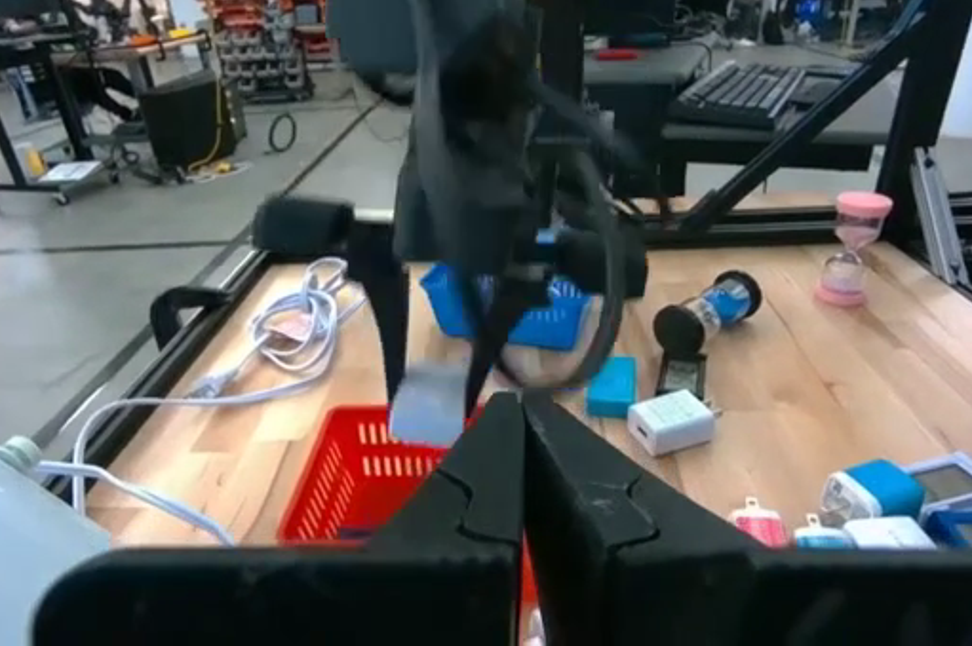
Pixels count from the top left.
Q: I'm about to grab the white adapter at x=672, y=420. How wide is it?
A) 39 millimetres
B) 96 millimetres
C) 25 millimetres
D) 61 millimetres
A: A
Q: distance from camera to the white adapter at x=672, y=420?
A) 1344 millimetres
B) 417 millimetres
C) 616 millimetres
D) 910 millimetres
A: B
